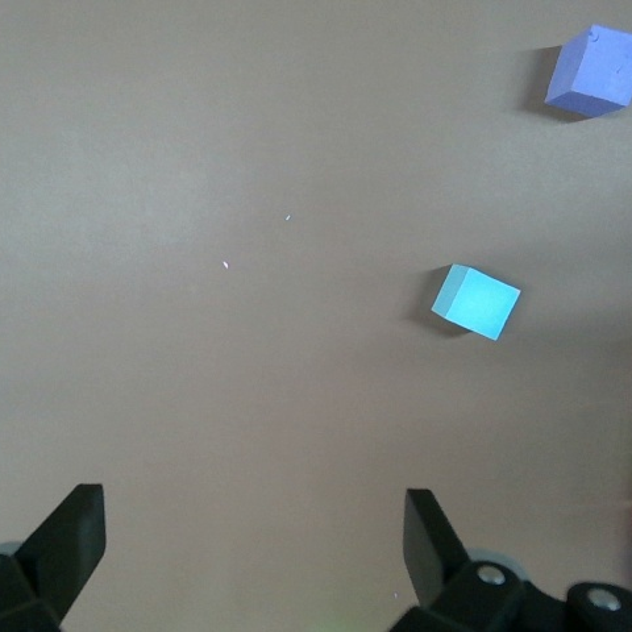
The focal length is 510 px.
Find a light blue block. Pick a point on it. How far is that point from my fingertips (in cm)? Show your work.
Where the fingertips would meet: at (255, 514), depth ≈ 16.4 cm
Light blue block: at (475, 302), depth ≈ 53.3 cm
Forward = object depth - fingertip depth = 53.3 - 16.4 = 36.9 cm
Right of the fingertips ≈ 20.8 cm
Down from the fingertips ≈ -8.3 cm
Total distance = sqrt(forward^2 + right^2 + down^2) = sqrt(36.9^2 + 20.8^2 + (-8.3)^2) = 43.2 cm
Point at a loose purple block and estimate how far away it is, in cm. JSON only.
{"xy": [595, 69], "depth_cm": 49.1}
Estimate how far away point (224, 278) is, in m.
0.594
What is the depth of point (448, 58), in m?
0.547
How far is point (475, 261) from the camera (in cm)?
58.5
